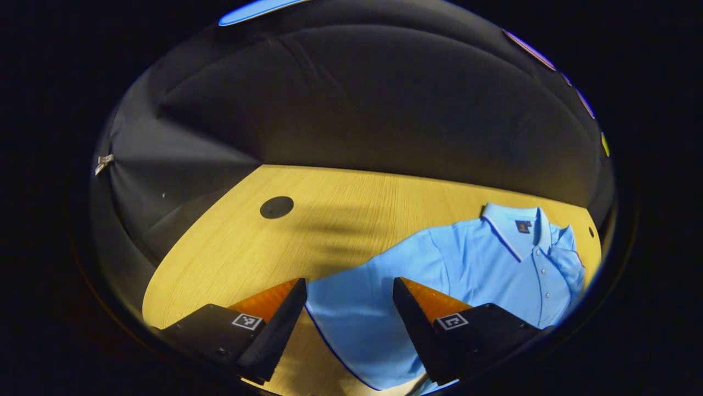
How far is the shirt seen at column 467, row 264 from me, looking through this camera?
The camera sees the shirt seen at column 467, row 264 at a depth of 13.8 cm.
Give me the direct distance from pixel column 234, row 212 to the shirt seen at column 467, row 264.
Pixel column 234, row 212 and the shirt seen at column 467, row 264 sit about 30.3 cm from each other.
I wonder if pixel column 371, row 152 is further away from the camera than pixel column 325, row 72. Return a boolean.
True
Is pixel column 384, row 112 set back farther from the camera than pixel column 270, row 278? Return a boolean.
True
